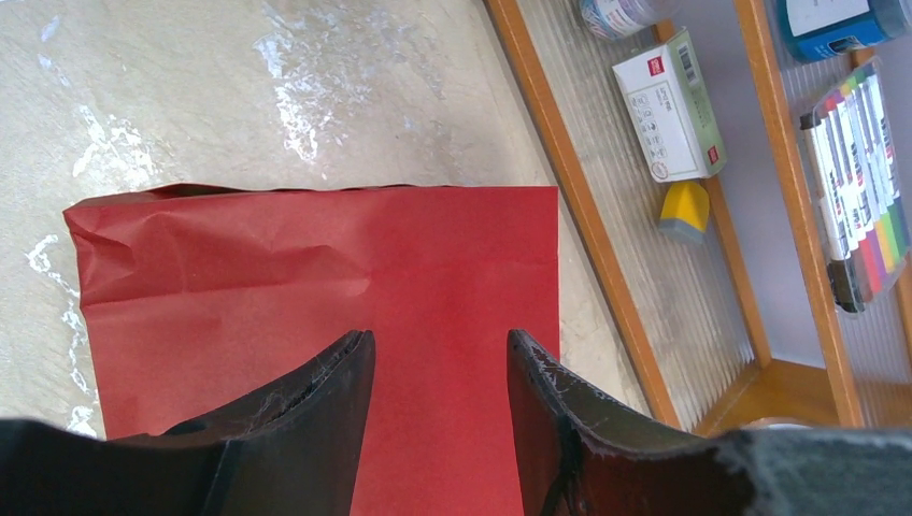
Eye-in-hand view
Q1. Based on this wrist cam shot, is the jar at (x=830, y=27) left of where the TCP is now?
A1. no

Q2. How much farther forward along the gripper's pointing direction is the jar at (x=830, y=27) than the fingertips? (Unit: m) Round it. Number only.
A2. 0.19

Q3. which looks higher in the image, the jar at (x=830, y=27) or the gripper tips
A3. the jar at (x=830, y=27)

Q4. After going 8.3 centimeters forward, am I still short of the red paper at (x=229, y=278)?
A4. no

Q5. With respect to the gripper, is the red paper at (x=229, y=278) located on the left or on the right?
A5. left

